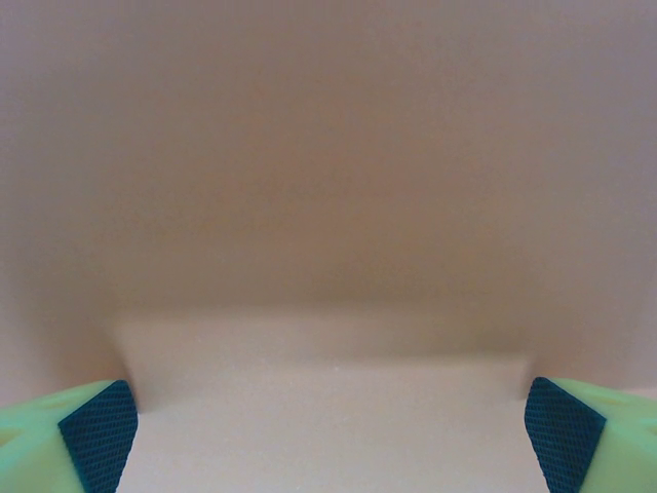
**Question:** The spot at pixel [597, 429] vs the spot at pixel [496, 345], which is nearer the lens?
**Answer:** The spot at pixel [597, 429].

**Question:** what is distance of the spot at pixel [43, 23] to the camera
(in inches) No need to be exact.
**Answer:** 3 inches.

**Question:** Judging from the image, how far is the spot at pixel [543, 36] from the spot at pixel [597, 429], in inches? No need to be exact.
**Answer:** 3 inches.

